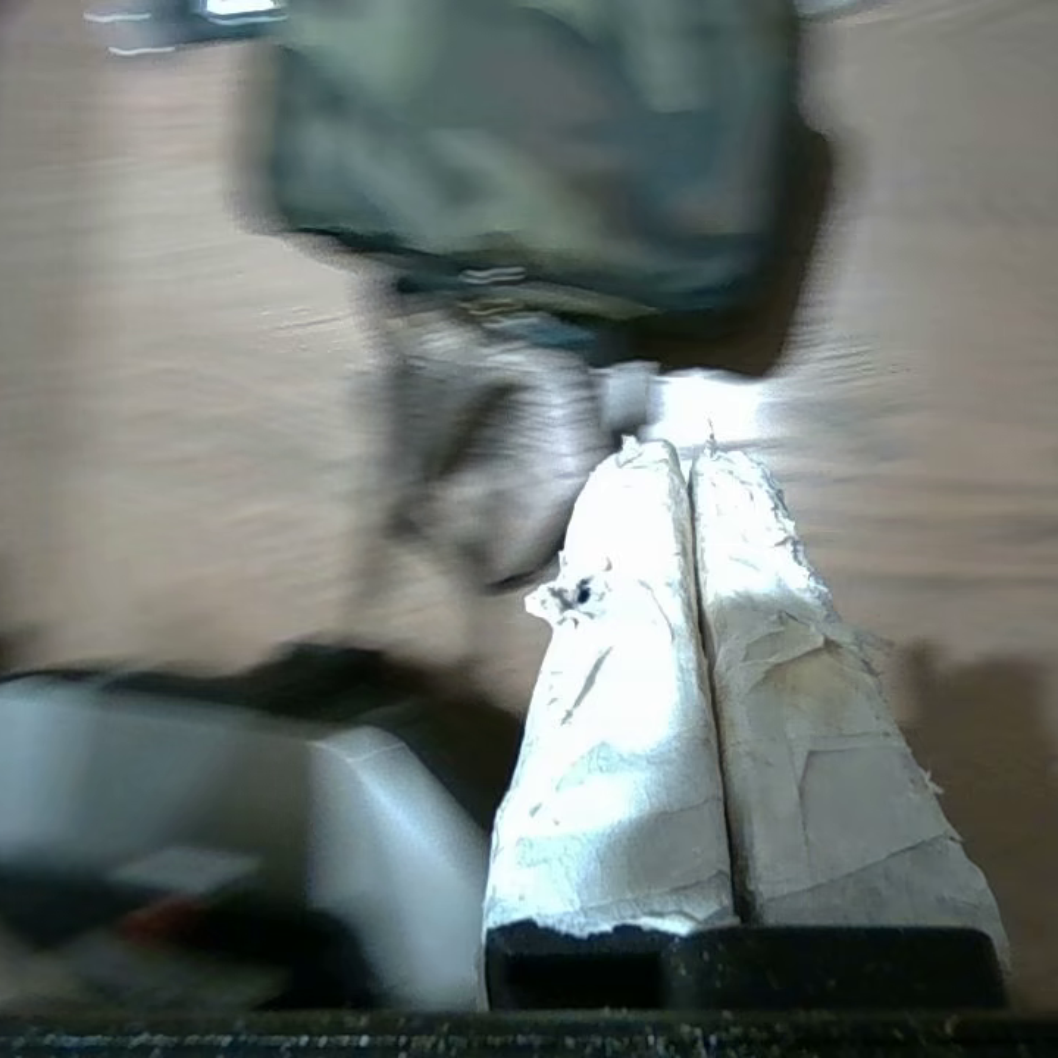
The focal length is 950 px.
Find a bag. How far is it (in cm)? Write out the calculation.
Location: (529, 144)
Edge pixels: (265, 173), (783, 173)
Size in the image = 783 - 265 = 518 px
Real size ≈ 30.3 cm
Distance = focal length * real size / size in the image = 950 * 30.3 / 518 = 55.6 cm
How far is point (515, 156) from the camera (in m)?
0.548
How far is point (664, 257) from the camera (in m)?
0.532
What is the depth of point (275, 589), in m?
0.768
